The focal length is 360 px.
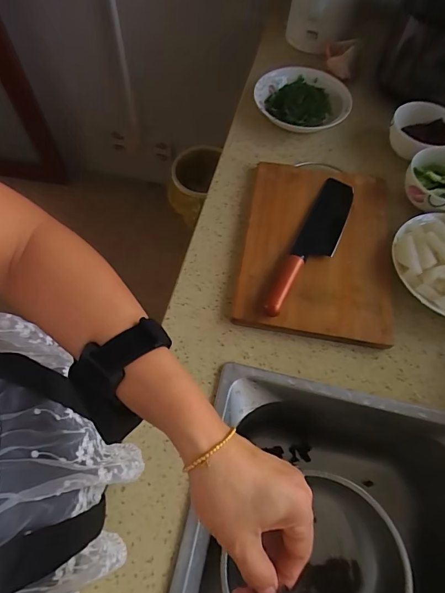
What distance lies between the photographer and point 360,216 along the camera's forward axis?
643mm

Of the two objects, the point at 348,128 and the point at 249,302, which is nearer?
the point at 249,302

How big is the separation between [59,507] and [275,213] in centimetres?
51.8

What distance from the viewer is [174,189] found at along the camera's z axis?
142.4 cm

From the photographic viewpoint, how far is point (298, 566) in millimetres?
244

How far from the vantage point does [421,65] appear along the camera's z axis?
2.519ft

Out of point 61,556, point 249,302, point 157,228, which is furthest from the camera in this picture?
point 157,228

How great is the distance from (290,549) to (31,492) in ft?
0.618

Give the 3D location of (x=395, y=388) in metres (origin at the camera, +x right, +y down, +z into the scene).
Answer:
(0.243, 0.130, 0.511)

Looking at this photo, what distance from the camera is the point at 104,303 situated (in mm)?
255

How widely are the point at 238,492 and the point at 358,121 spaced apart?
32.13 inches

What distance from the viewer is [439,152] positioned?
2.192 feet

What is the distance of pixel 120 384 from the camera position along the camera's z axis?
0.824 feet

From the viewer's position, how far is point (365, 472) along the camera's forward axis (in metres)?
0.619

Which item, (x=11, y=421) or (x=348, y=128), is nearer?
(x=11, y=421)

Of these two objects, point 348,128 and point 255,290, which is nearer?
point 255,290

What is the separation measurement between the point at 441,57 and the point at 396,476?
805 mm

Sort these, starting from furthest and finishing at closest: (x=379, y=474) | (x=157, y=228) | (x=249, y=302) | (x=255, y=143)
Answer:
(x=157, y=228), (x=255, y=143), (x=379, y=474), (x=249, y=302)

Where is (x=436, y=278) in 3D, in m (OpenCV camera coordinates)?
(0.319, -0.028, 0.542)

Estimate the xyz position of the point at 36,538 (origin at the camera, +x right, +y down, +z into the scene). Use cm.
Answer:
(-12.9, 16.8, 25.3)

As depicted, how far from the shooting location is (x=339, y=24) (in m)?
0.947

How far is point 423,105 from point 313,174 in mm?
286

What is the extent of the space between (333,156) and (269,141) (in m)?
0.136
